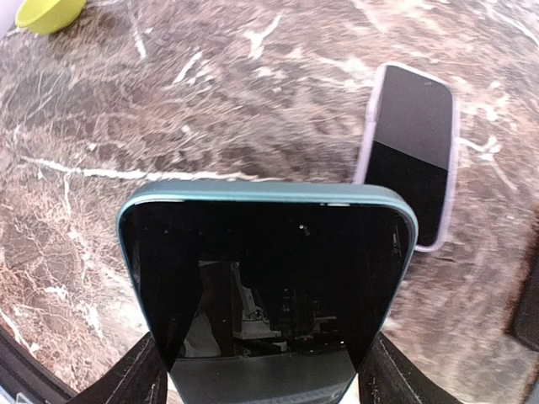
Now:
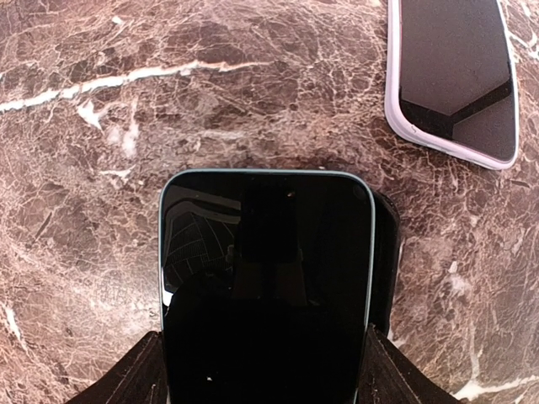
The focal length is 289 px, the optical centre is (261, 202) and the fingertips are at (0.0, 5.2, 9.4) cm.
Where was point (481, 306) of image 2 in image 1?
[407, 340]
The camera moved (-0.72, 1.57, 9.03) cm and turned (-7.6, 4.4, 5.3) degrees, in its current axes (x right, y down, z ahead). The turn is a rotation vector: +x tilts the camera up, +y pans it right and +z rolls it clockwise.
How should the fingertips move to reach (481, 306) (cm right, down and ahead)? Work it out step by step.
Match in image 1: (407, 340)
Lens distortion: too large to triangulate
Depth by eye: about 10.8 cm
Right of the camera: about 10.9 cm
Down from the camera: about 5.1 cm
From the fingertips = (right, down, depth) - fingertips = (10.9, 5.1, 10.8) - (0.0, 5.2, 9.4) = (10.9, -0.1, 1.4) cm
Is that point where the fingertips would close? no
